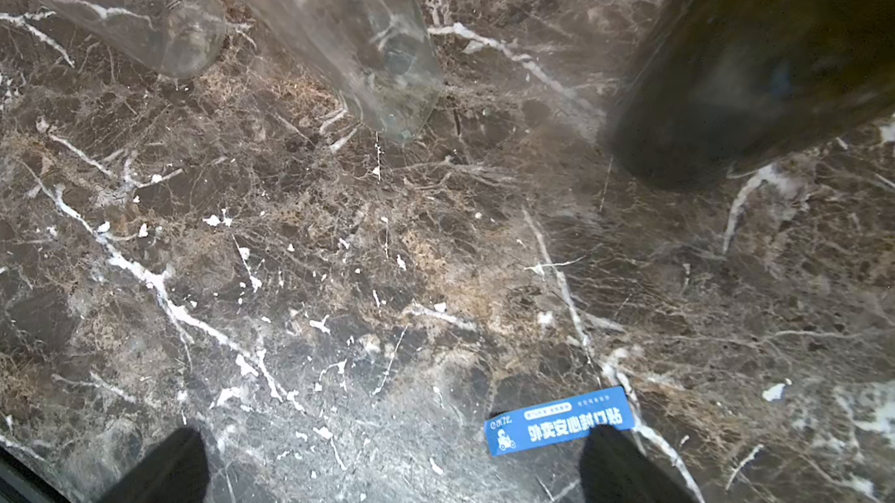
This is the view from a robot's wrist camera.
(1) Would the blue label @ [562, 421] remain out ahead of the end effector after it moves 2 inches forward? (yes/no)
Solution: Yes
(2) what sideways move puts the gripper in line with the blue label @ [562, 421]?
Solution: Right: 3.7 inches
